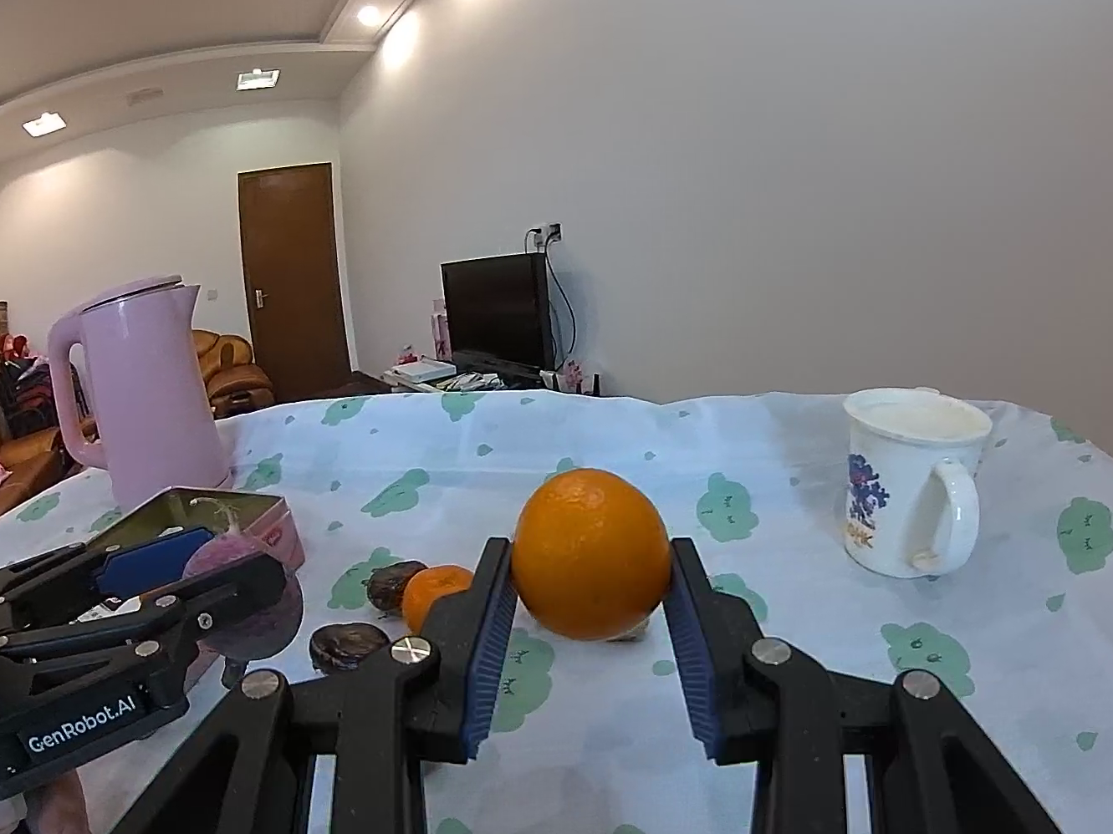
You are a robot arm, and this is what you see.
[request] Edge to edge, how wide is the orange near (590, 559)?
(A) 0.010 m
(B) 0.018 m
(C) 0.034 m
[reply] C
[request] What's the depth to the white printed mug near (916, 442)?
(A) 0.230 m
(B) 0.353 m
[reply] A
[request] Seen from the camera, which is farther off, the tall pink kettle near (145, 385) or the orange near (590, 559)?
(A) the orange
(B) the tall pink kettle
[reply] B
